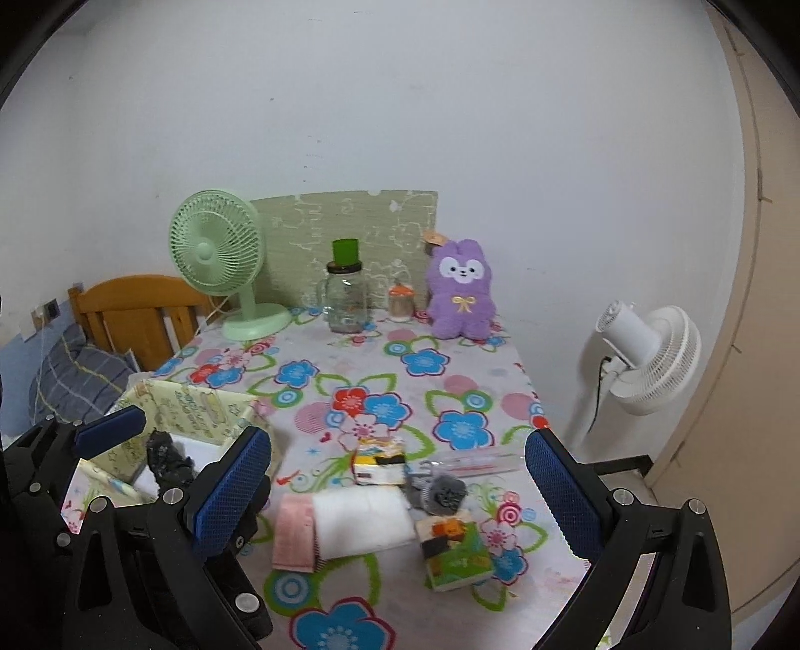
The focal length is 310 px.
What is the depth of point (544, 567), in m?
0.208
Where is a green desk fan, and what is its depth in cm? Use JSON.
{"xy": [215, 233], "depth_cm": 45.6}
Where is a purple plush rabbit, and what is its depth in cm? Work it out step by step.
Position in the image: (459, 274)
Opposite edges: (431, 291), (489, 289)
Size in the image = sqrt((489 - 431)**2 + (291 - 289)**2) = 58 px
Physical size ~ 12.0 cm
Depth = focal length * physical size / size in the image = 310 * 12.0 / 58 = 64.1 cm
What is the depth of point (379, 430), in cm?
38.9
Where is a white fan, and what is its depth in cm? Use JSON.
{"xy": [656, 348], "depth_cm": 51.9}
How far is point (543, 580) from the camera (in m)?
0.196
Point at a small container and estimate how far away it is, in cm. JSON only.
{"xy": [401, 294], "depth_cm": 63.0}
